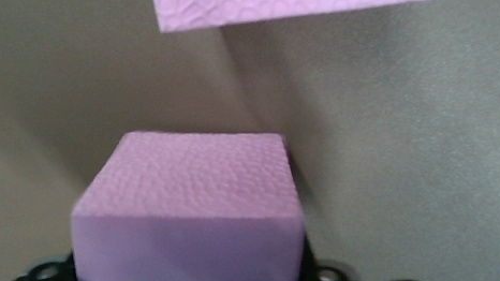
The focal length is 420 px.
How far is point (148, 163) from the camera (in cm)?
13.3
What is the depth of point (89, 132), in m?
0.174
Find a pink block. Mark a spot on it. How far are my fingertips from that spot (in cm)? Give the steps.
Where the fingertips would meet: at (199, 246), depth ≈ 16.4 cm
Pink block: at (187, 224), depth ≈ 10.5 cm
Forward = object depth − fingertip depth = 10.5 − 16.4 = -5.9 cm
Right of the fingertips ≈ 0.1 cm
Down from the fingertips ≈ -2.8 cm
Total distance = √(forward² + right² + down²) = √((-5.9)² + 0.1² + (-2.8)²) = 6.5 cm
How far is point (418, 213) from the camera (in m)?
0.157
